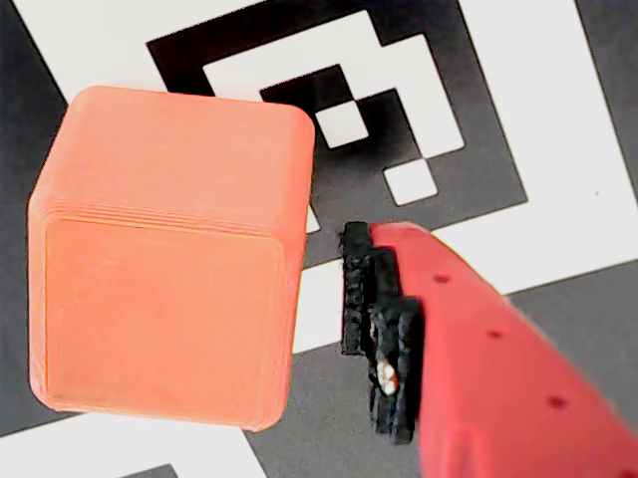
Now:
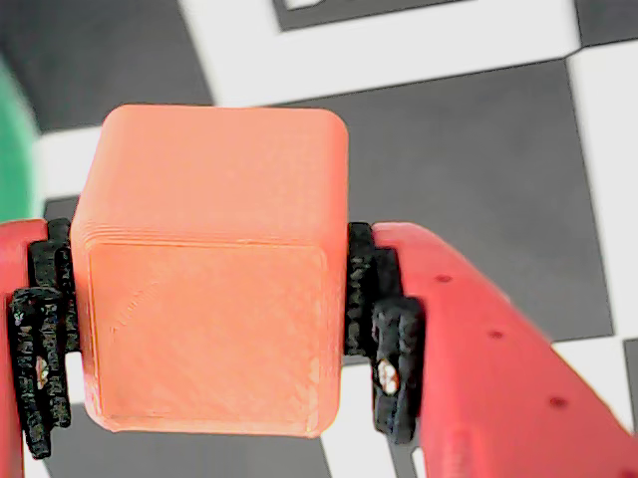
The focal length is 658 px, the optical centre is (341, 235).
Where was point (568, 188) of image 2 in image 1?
out of view
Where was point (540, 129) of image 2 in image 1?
out of view
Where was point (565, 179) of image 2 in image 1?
out of view
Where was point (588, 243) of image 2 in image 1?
out of view
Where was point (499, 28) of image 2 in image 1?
out of view
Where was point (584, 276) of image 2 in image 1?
out of view
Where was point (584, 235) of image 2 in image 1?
out of view
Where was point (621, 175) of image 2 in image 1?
out of view
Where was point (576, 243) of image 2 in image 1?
out of view
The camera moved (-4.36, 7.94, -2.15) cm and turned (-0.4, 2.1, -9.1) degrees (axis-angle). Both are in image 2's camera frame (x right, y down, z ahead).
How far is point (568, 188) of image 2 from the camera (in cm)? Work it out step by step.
Same point in image 1: out of view, so can't triangulate
Depth ≈ 12.4 cm
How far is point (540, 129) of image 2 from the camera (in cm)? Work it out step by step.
Same point in image 1: out of view, so can't triangulate
Depth ≈ 12.0 cm
